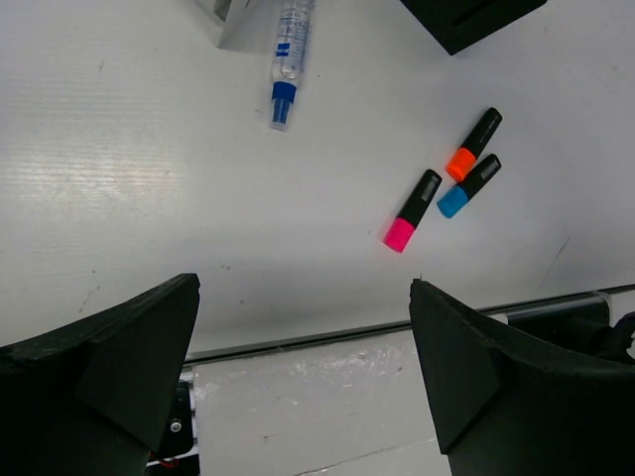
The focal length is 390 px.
larger camera distance point x=95, y=387 or the stick at x=289, y=51: the stick at x=289, y=51
viewer distance to point x=445, y=376: 107 millimeters
line length point x=359, y=422 to the stick at x=289, y=51: 410 millimeters
